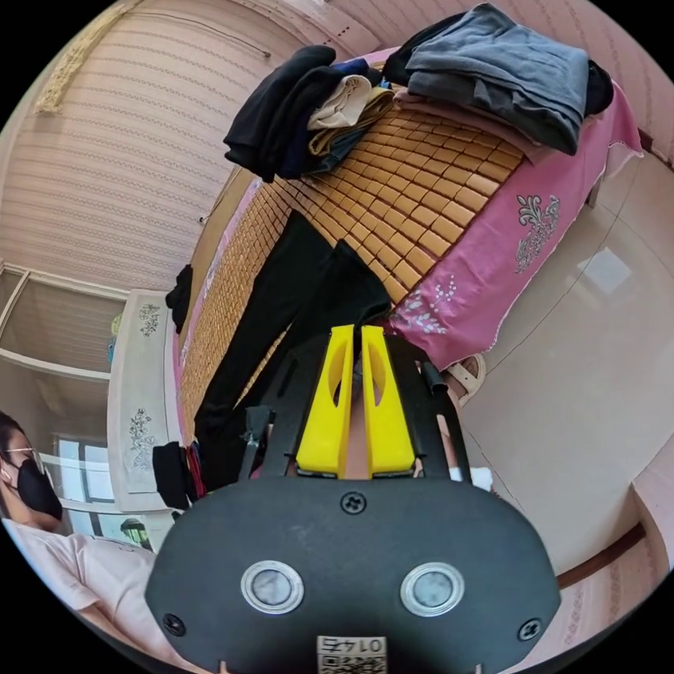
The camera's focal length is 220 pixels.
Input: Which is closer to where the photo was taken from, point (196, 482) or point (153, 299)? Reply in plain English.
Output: Point (196, 482) is nearer.
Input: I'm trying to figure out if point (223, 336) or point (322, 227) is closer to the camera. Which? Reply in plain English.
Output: I'd say point (322, 227).
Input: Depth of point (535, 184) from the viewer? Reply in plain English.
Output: Close to 17.2 cm.
